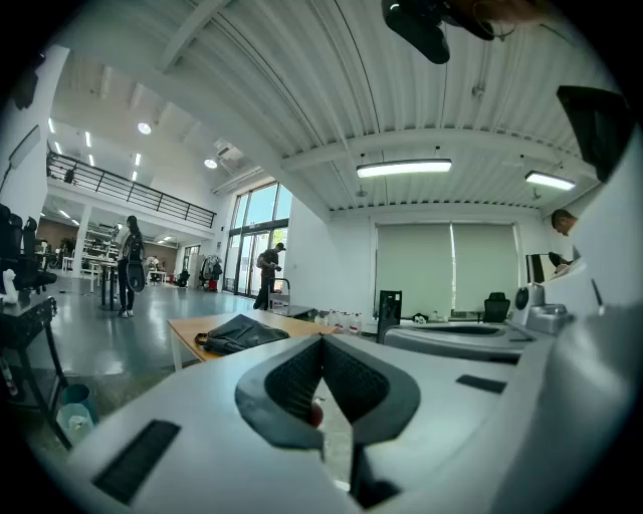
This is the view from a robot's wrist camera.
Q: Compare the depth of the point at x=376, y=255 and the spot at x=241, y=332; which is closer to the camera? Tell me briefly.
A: It's the spot at x=241, y=332.
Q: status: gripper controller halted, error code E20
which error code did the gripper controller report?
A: The gripper controller reported error code E20.
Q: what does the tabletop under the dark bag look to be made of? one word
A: Wood
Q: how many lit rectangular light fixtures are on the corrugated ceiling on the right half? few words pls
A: Two light fixtures.
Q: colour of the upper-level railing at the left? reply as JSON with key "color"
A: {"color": "black"}
